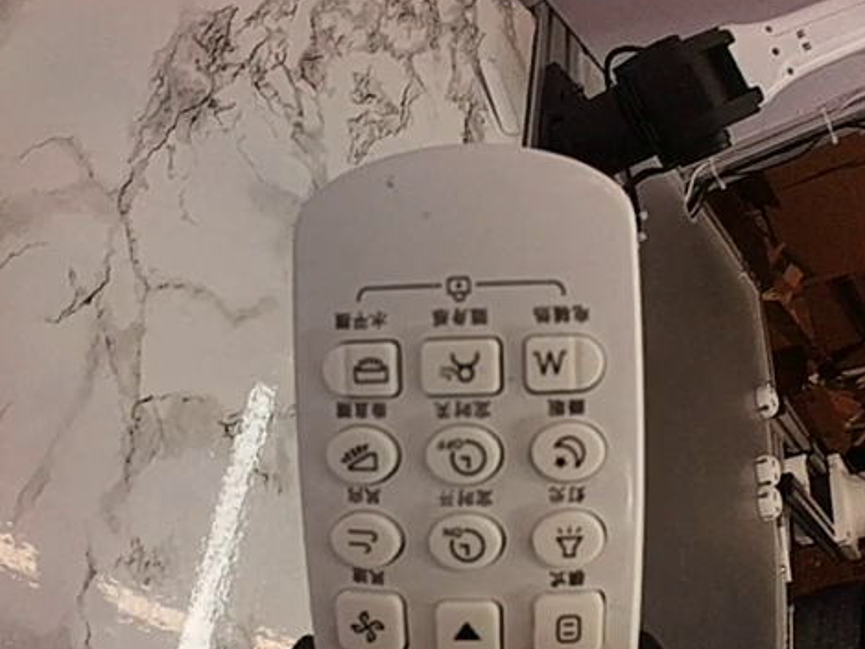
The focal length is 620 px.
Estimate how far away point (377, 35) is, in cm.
34.3
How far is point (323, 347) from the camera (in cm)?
7.8
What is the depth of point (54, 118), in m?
0.181
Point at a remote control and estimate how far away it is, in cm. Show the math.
Pixel: (467, 312)
Endpoints: (301, 463), (642, 457)
Size in pixels = √((642 − 301)² + (463 − 457)²) = 341 px
True size ≈ 4.4 cm
Depth = focal length × true size ÷ size in pixels = 620 × 4.4 ÷ 341 = 8.0 cm
